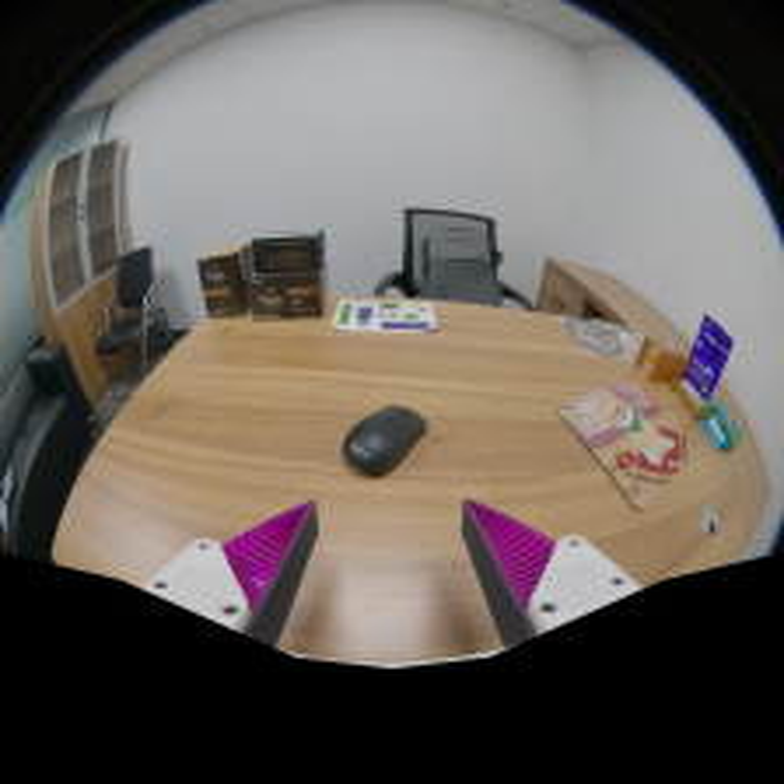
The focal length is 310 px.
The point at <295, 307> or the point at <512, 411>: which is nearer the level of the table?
the point at <512, 411>
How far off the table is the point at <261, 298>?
4.7 cm
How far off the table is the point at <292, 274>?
9.3 cm
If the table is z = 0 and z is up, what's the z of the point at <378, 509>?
0.0 cm
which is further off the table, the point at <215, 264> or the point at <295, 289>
the point at <215, 264>
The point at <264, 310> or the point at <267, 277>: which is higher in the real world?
the point at <267, 277>
